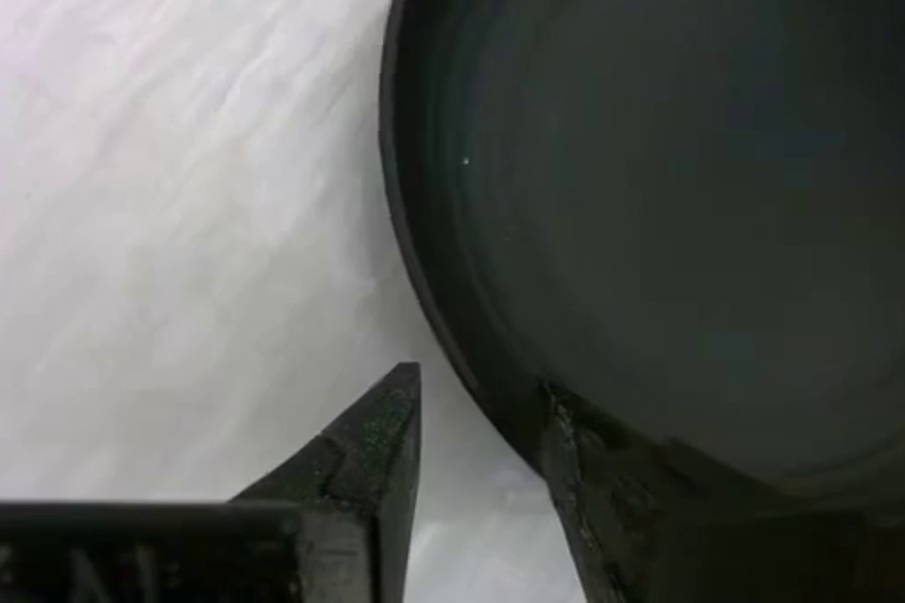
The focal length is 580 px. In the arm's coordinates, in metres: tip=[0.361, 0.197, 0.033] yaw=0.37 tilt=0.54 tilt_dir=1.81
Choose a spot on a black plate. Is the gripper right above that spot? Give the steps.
Black plate: pixel (684, 158)
Going straight down, the gripper lands at: (462, 382)
Error right in the picture ≈ 0.061 m
Error up in the picture ≈ 0.057 m
Picture right, in the arm's axes = (cos(yaw), sin(yaw)) = (cos(0.37), sin(0.37)) = (0.932, 0.362)
Picture up, in the arm's axes = (-sin(yaw), cos(yaw)) = (-0.362, 0.932)
Move = error right × picture right + error up × picture up = 0.061 × (0.932, 0.362) + 0.057 × (-0.362, 0.932) = (0.036, 0.075) m
Goal = tip + move = (0.361, 0.197) + (0.036, 0.075) = (0.397, 0.272) m
Length of the move = √(0.036² + 0.075²) = 0.083 m
Lined up (within 0.02 m)? 0.083 ≥ 0.02, so no
